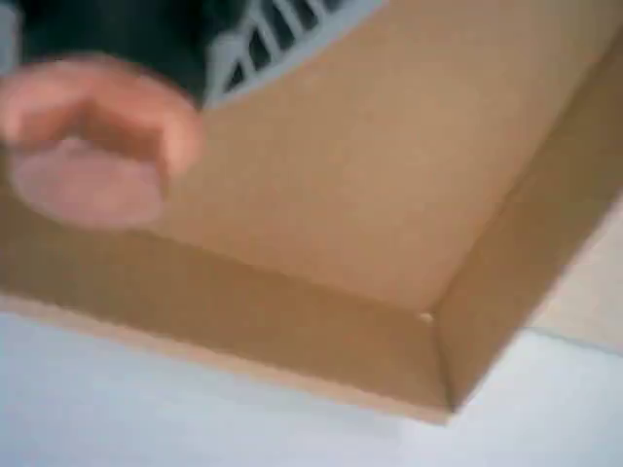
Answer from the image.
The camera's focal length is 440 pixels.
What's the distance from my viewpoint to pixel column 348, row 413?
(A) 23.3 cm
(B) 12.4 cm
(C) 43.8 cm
(A) 23.3 cm
